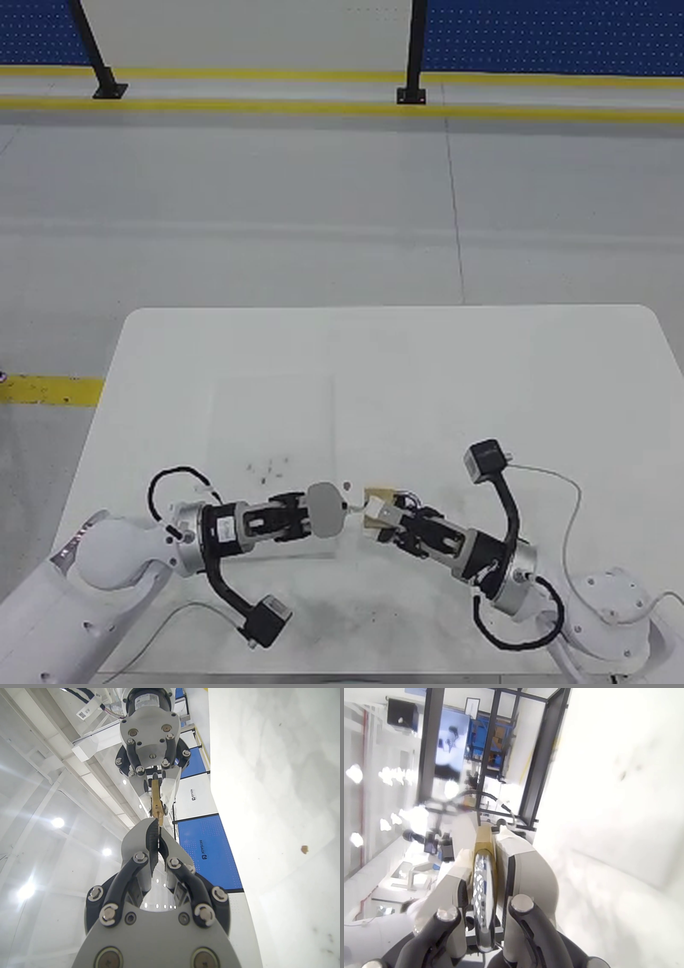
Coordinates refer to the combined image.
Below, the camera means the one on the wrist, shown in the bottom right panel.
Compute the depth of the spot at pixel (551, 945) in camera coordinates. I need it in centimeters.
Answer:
Close to 7.0 centimeters.
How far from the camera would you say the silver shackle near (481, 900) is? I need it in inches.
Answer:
It's about 3.9 inches away.
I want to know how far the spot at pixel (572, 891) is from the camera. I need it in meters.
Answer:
0.361 meters or so.
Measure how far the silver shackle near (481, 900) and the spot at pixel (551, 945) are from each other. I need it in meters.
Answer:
~0.041 meters
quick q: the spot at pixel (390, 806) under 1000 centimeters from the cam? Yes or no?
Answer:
yes
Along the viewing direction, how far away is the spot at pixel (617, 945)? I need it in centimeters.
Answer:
Somewhere near 24.0 centimeters.
